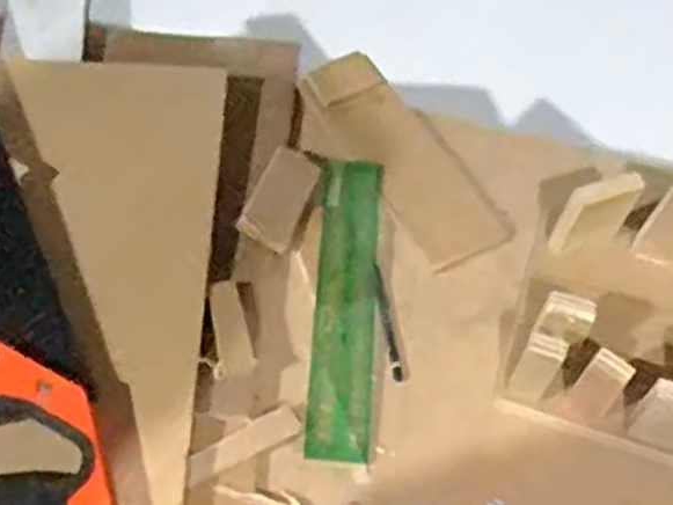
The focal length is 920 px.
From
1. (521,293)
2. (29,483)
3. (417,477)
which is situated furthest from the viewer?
(521,293)

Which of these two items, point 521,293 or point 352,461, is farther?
point 521,293

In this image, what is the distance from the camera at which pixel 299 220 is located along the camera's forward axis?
2.263ft

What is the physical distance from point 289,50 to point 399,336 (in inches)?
10.77

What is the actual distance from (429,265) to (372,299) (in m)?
0.06

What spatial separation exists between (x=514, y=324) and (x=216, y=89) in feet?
0.95

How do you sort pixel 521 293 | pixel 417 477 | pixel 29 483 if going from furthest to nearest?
pixel 521 293
pixel 417 477
pixel 29 483

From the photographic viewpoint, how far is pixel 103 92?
69.6 centimetres

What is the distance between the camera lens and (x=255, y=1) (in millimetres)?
1064

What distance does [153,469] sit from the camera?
1.877 ft

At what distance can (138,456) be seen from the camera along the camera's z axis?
573 mm

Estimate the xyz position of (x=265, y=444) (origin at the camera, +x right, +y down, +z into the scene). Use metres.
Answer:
(-0.047, 0.126, 0.605)

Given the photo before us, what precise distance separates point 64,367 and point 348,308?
0.20 metres

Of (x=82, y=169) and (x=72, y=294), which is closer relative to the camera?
(x=72, y=294)

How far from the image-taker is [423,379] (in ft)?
2.10

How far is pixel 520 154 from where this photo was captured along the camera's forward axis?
0.74 metres

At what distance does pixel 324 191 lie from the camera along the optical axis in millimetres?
707

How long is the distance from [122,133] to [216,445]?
0.803ft

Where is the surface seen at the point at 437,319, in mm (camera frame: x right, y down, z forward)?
(73, 48, 666)

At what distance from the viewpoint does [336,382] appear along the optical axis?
634 mm

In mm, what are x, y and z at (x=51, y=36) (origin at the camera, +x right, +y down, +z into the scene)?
(-233, -177, 747)

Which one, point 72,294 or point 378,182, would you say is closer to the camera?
point 72,294

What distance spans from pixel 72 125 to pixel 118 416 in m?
0.23
